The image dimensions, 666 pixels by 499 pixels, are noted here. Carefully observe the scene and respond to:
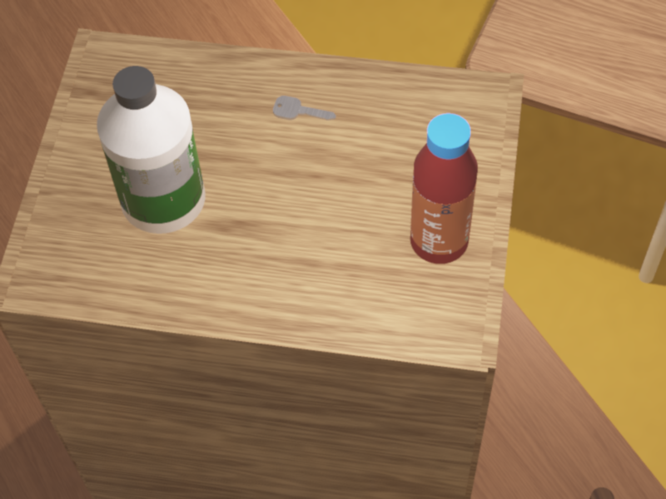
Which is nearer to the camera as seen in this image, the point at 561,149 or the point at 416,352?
the point at 416,352

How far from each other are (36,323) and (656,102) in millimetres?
1417

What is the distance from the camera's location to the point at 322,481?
3.965 feet

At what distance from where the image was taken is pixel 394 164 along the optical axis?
1.055m

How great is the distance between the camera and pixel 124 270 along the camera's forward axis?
39.73 inches

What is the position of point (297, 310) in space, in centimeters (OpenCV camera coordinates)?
(-2.7, 4.7, 98.7)

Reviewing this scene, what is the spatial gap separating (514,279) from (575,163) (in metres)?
0.310

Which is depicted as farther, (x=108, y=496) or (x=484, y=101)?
(x=108, y=496)

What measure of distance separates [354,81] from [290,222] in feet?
0.499

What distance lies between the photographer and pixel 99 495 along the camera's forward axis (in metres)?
1.346

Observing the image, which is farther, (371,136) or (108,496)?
(108,496)

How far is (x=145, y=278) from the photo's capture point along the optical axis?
1.005 meters

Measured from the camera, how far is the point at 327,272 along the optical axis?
1004 millimetres

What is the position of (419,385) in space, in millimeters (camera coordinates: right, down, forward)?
(67, 106, 994)

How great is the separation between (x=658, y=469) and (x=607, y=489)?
91.3 centimetres

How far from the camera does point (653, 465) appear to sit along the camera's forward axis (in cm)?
230.5

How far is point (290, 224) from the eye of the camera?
3.370ft

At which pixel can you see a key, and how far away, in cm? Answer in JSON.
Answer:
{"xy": [296, 109], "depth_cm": 108.2}
